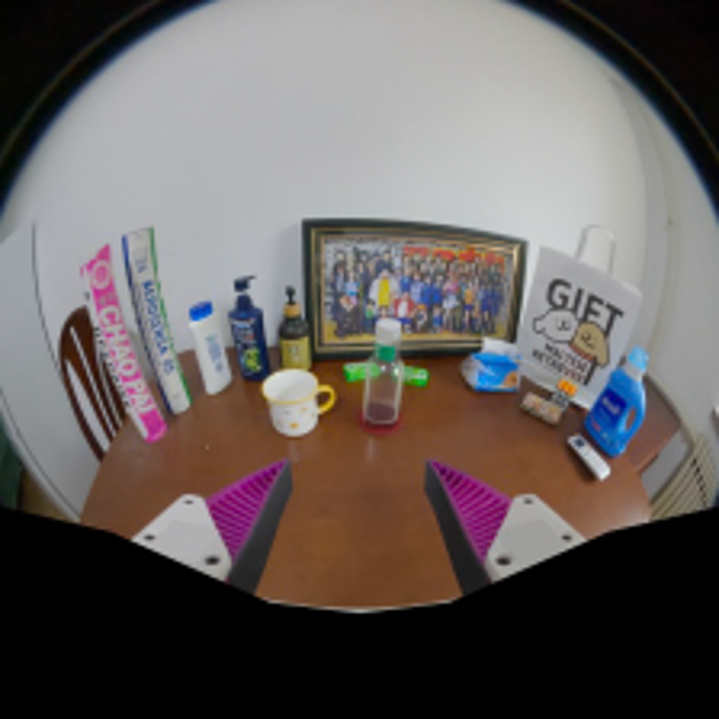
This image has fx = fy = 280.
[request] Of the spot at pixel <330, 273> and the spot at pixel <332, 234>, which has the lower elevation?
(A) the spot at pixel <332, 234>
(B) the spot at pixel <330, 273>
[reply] (B)
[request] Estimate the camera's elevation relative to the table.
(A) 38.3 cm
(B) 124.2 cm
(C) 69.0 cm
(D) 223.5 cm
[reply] (A)
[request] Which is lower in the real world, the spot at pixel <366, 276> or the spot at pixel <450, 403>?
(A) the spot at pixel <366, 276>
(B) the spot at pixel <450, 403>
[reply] (B)
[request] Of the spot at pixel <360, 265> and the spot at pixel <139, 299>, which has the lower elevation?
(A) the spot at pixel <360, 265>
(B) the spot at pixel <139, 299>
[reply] (A)
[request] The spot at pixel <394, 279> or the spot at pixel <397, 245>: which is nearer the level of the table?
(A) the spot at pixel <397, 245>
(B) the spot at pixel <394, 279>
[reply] (B)
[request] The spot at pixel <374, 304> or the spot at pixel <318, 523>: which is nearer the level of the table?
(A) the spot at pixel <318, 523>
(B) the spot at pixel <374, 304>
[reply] (A)
